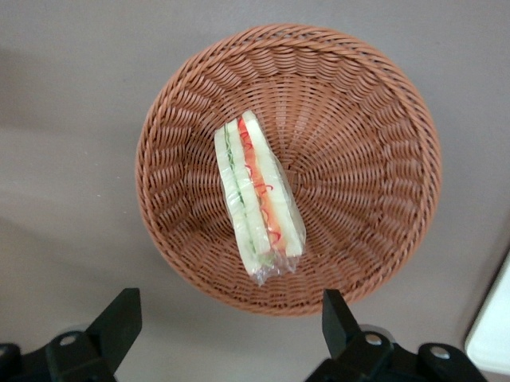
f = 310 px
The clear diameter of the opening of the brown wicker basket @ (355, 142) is 274 millimeters.
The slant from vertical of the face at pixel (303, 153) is 81°.
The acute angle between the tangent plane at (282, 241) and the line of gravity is 53°.
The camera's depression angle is 72°.
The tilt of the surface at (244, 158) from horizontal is 43°.
